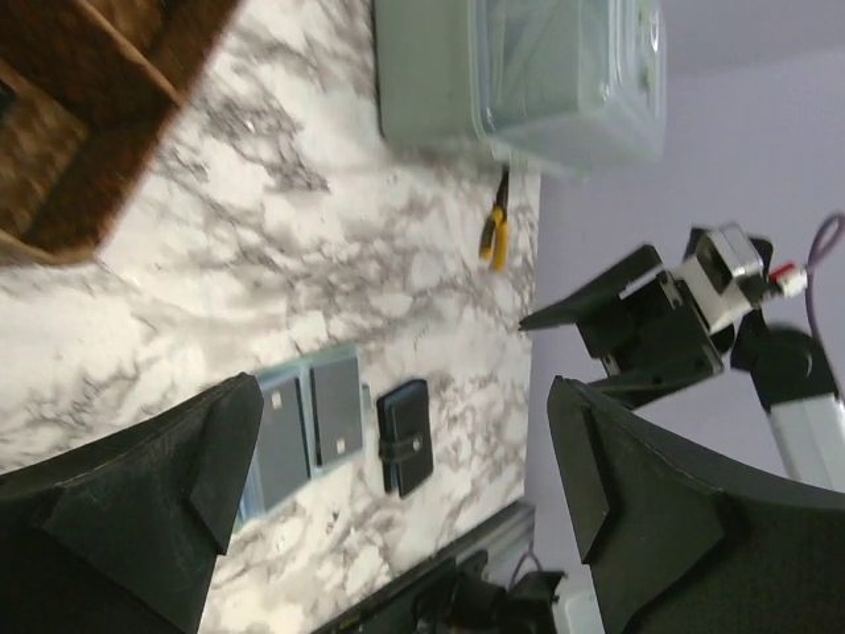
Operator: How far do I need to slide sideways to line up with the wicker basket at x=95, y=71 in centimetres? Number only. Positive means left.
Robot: 14.2
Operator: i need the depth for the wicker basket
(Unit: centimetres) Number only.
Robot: 23.0
